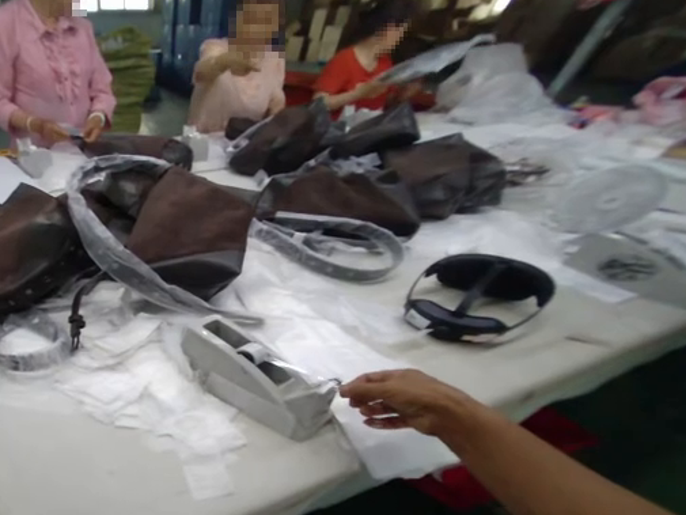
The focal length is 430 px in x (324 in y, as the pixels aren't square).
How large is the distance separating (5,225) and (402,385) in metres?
0.683

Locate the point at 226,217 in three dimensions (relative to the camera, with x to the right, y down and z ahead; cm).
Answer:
(-18.0, -9.6, 74.6)

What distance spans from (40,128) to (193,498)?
1.562 m

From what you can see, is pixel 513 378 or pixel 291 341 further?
pixel 513 378

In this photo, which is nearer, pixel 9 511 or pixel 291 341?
pixel 9 511

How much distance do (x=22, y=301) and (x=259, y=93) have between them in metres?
1.804

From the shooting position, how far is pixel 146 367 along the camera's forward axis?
52.9cm

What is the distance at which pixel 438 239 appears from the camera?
122.7cm

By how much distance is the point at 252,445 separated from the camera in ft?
1.525

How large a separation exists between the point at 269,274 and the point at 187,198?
0.817 feet

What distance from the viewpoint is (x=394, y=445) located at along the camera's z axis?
52.5 centimetres

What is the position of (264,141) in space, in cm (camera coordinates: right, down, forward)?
(-24.0, -46.1, 147.3)

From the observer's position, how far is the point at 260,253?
964 mm

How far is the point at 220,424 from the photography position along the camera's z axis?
0.469m

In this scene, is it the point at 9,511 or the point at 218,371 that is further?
the point at 218,371

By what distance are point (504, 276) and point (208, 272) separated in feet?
1.655

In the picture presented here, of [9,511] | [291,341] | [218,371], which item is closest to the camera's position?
[9,511]

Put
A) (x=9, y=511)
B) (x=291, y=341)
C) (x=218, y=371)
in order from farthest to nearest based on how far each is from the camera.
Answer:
(x=291, y=341), (x=218, y=371), (x=9, y=511)

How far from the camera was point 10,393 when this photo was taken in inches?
16.36

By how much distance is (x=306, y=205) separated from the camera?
1.068 meters

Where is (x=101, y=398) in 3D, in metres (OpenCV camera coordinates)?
(-0.278, 0.223, 0.450)

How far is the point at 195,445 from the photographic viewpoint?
1.408 ft

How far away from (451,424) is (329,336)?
1.107 feet
